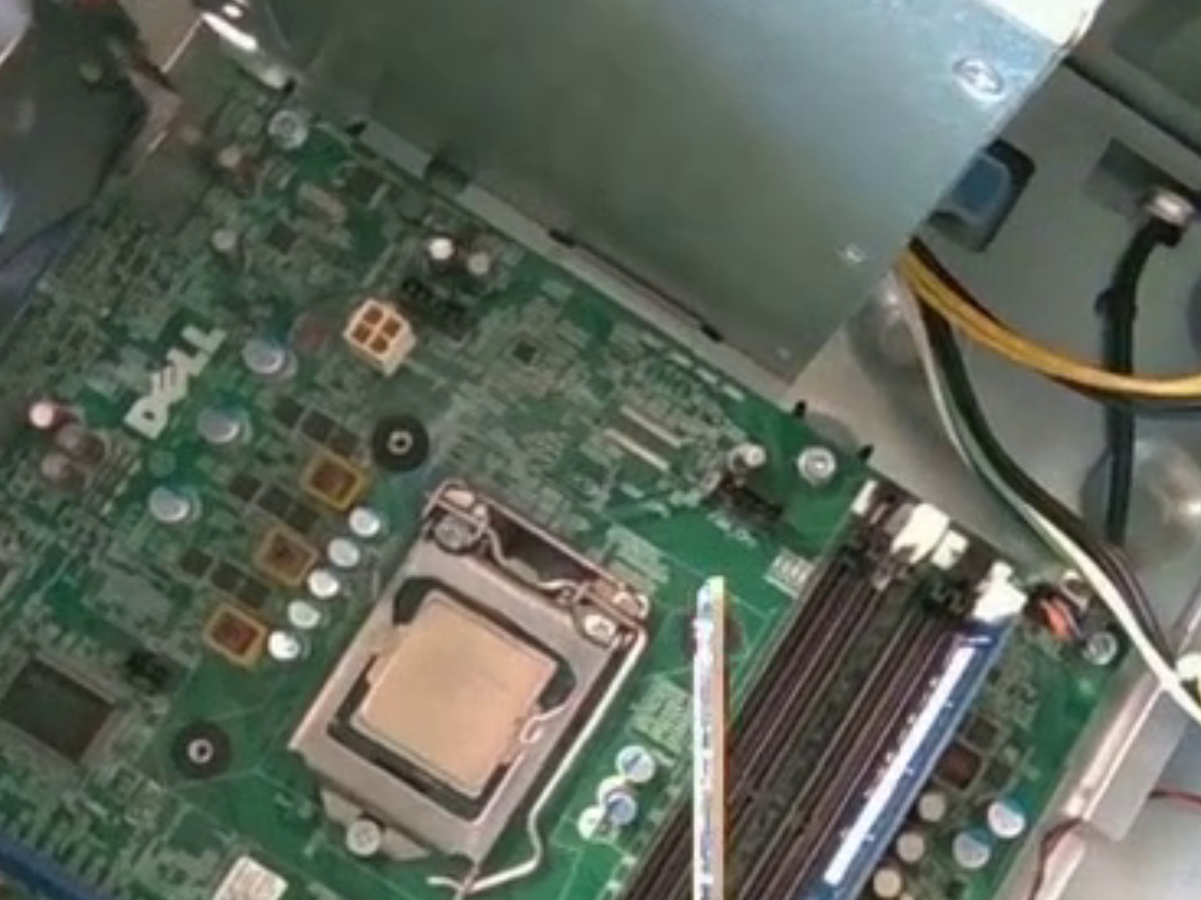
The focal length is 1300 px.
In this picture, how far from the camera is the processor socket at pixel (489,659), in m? 0.27 metres
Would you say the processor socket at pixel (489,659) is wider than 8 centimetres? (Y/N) N
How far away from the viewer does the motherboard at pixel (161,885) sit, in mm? 264 millimetres
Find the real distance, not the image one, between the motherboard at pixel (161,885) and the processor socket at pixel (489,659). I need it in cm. 8 centimetres
